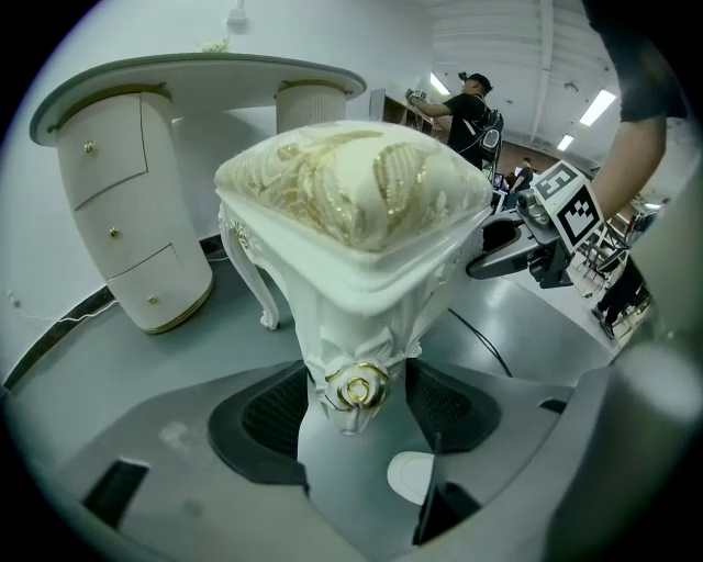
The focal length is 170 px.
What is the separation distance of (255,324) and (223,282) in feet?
0.986

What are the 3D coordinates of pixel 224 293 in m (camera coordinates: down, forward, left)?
(0.048, 0.521, 0.482)

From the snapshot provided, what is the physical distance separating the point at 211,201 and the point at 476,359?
1.258 metres

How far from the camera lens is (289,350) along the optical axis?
374mm

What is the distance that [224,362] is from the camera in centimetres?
33.6

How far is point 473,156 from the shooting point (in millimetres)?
1053

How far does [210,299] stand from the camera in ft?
1.613

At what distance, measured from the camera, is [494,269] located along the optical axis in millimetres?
162

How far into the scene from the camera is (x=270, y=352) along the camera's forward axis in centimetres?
37.2

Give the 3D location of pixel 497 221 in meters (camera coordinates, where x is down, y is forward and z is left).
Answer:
(-0.086, 0.189, -0.206)

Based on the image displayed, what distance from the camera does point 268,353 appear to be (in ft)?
1.212

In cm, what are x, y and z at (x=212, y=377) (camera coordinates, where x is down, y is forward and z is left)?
(24.0, 30.0, 35.2)

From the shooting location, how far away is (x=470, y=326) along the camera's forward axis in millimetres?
443

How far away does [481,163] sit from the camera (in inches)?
43.38
